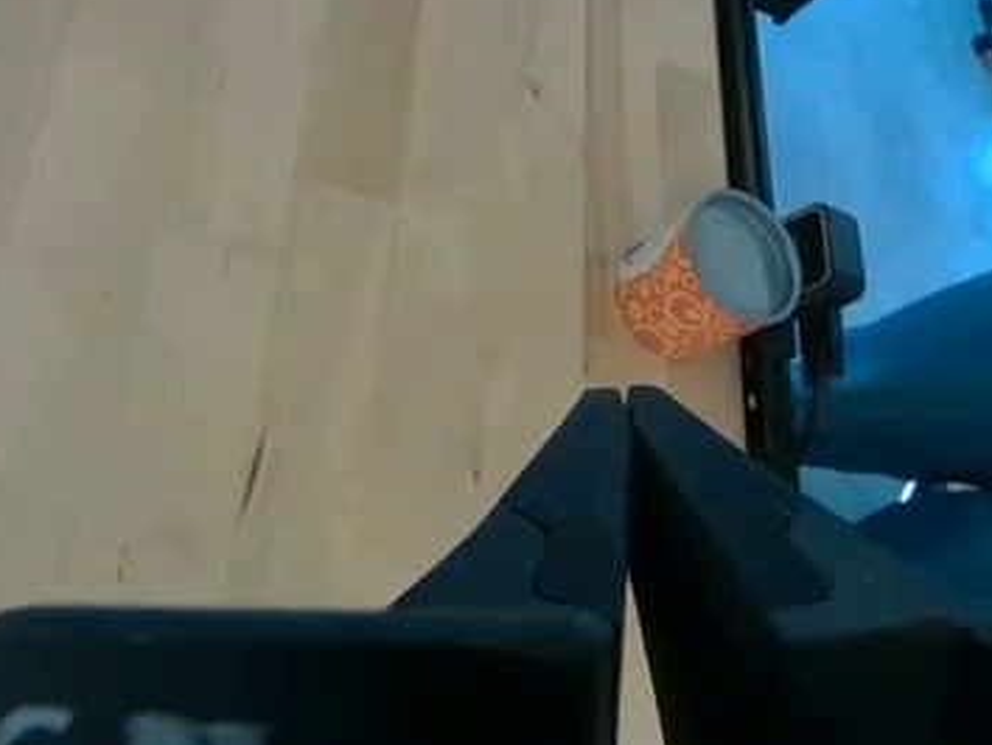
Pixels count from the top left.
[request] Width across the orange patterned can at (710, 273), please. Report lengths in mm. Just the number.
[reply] 59
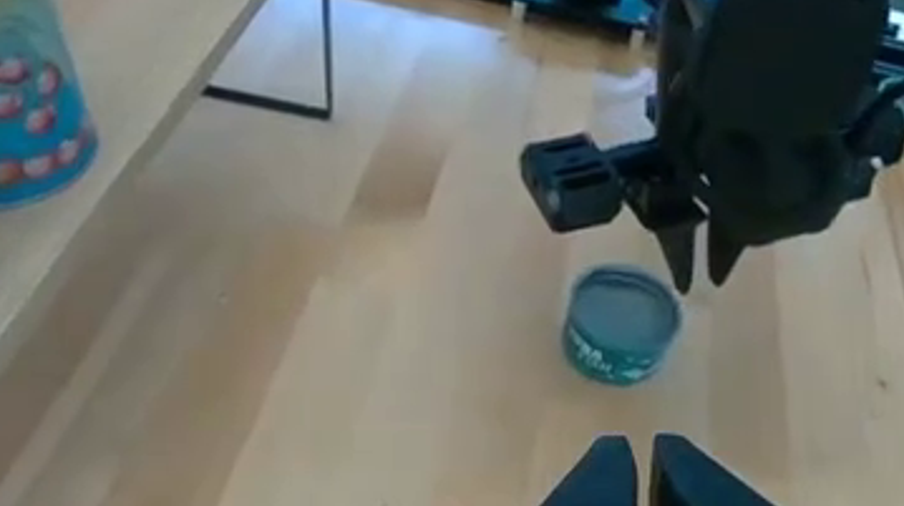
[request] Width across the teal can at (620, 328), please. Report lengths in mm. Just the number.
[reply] 63
